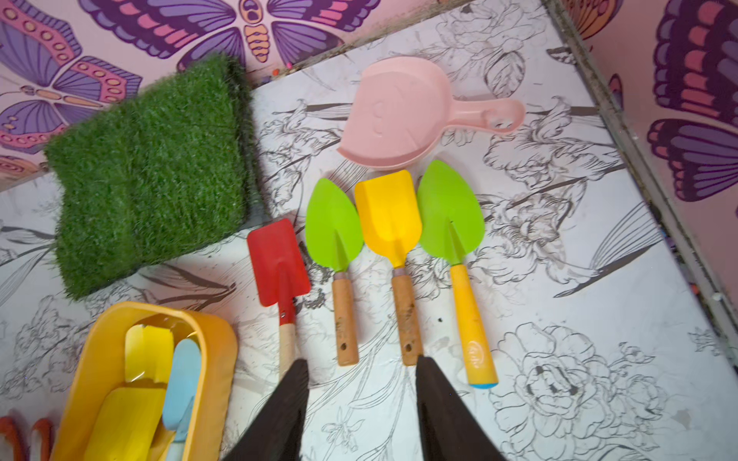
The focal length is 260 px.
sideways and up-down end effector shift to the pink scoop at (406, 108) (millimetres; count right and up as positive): [53, 66]
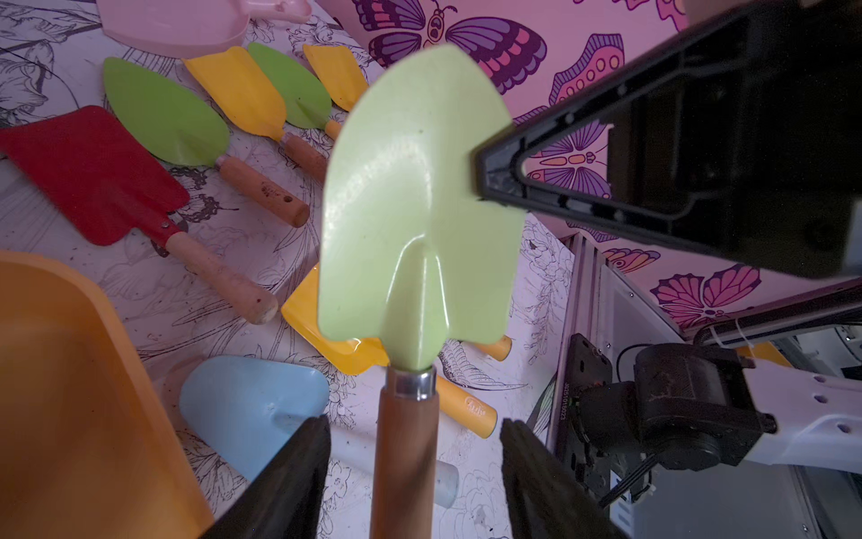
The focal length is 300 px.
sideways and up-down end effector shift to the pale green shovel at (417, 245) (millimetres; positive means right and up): [0, 50]
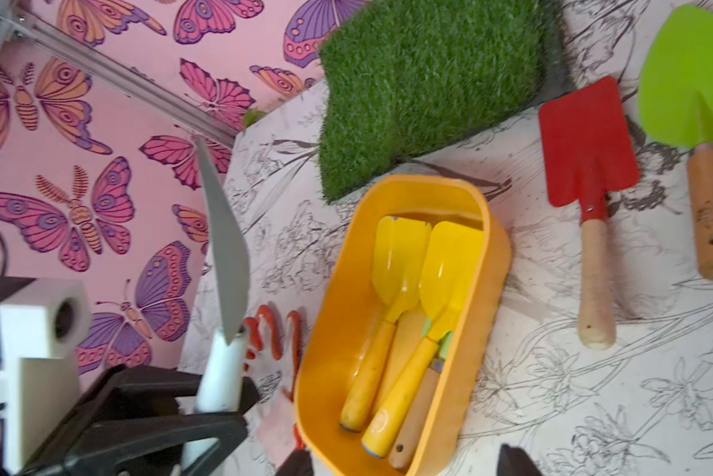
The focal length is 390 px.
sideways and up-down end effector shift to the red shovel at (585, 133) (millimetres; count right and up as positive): [143, 22]
